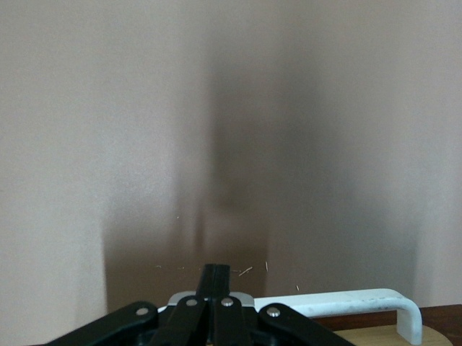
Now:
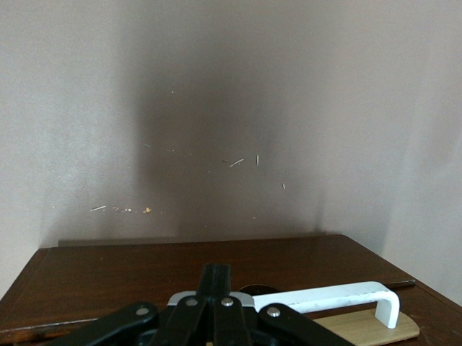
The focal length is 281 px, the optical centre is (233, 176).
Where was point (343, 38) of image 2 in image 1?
[345, 139]
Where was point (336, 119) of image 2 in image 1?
[348, 216]
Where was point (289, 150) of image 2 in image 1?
[300, 253]
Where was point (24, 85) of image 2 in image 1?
[55, 231]
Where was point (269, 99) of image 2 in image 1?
[273, 208]
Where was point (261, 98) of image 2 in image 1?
[265, 209]
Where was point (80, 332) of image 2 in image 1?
on the gripper
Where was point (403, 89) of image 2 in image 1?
[422, 174]
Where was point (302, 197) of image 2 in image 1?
hidden
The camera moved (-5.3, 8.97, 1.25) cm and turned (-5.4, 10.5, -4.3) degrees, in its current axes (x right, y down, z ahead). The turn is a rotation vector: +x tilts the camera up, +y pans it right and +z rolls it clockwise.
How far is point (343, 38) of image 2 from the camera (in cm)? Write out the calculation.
Same point in image 1: (345, 139)
Lens distortion: small
With the camera's turn undone = (345, 139) rotated by (5.4, -10.5, 4.3) degrees = (293, 121)
Shift in y = 121 - 38 = 83 px
Pixels from centre = 121 - 176 = -55 px
Depth = (focal length * move down - pixels from centre * move ahead) / shift = (281 * 8.97 - (-55) * 1.25) / 83 = (2520.57 - (-68.75)) / 83 = 2589.32 / 83 = 31.2 cm
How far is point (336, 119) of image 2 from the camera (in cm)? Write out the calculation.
Same point in image 1: (348, 216)
Lens distortion: small
With the camera's turn undone = (348, 216) rotated by (5.4, -10.5, 4.3) degrees = (289, 194)
Shift in y = 194 - 119 = 75 px
Pixels from centre = 194 - 176 = 18 px
Depth = (focal length * move down - pixels from centre * move ahead) / shift = (281 * 8.97 - 18 * 1.25) / 75 = (2520.57 - 22.5) / 75 = 2498.07 / 75 = 33.3 cm
